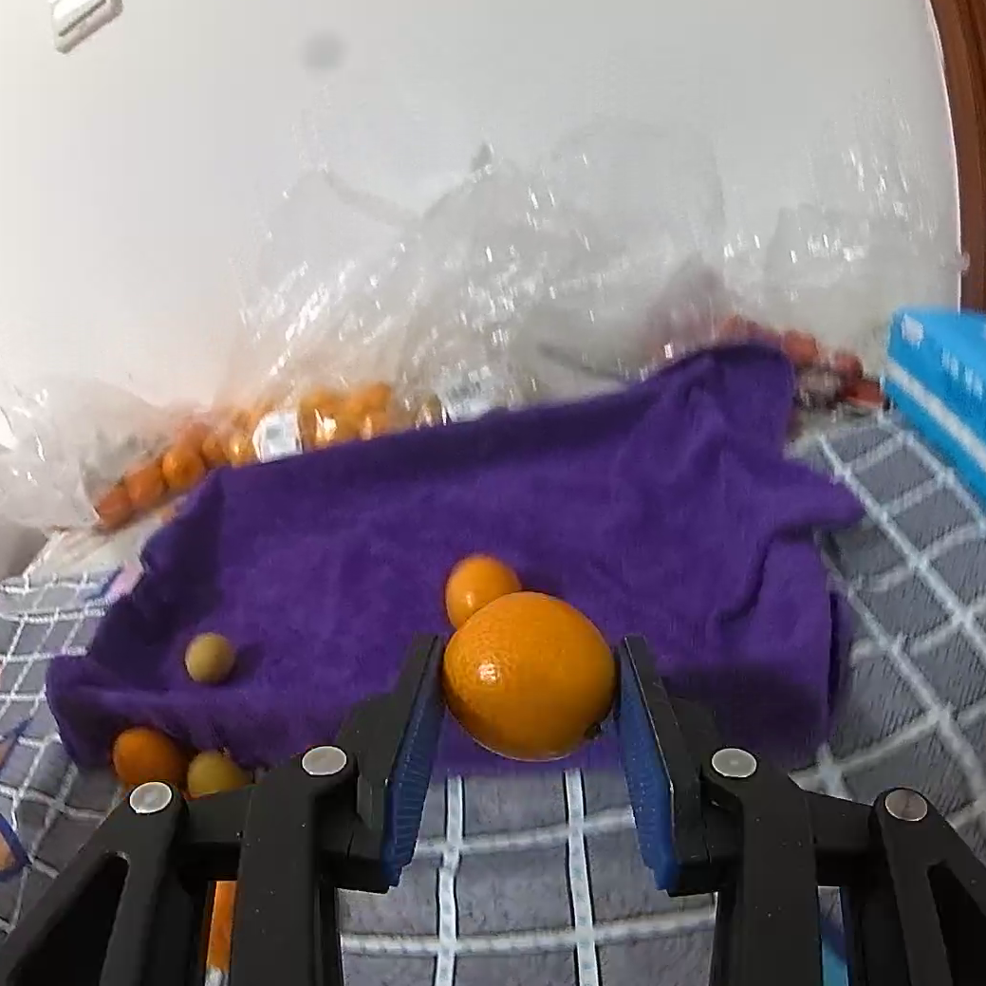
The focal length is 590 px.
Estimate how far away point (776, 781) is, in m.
0.069
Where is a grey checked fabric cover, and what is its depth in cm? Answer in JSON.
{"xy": [552, 985], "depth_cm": 12.2}
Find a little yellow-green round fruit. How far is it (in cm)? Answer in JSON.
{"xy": [210, 655], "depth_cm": 23.8}
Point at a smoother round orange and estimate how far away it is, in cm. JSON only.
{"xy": [530, 680], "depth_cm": 9.9}
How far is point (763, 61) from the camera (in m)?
0.348
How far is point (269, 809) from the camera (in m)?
0.062
